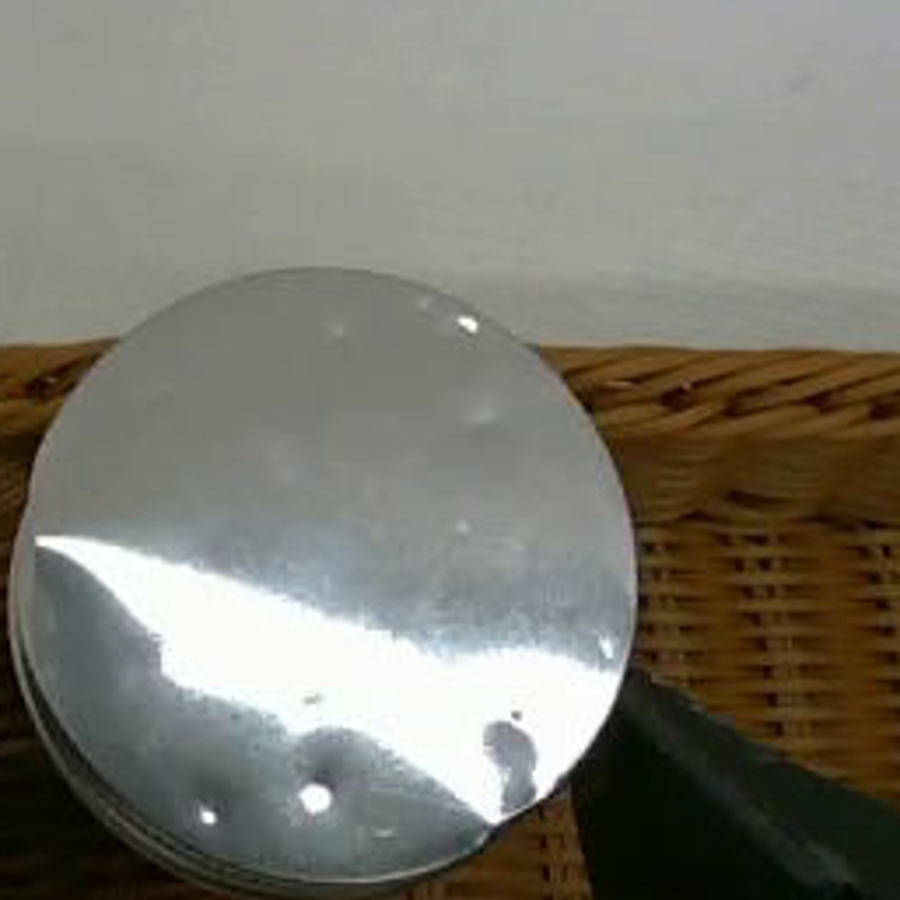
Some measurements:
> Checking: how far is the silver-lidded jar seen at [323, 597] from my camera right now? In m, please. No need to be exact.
0.12 metres.
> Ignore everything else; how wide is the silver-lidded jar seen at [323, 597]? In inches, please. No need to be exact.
2 inches.
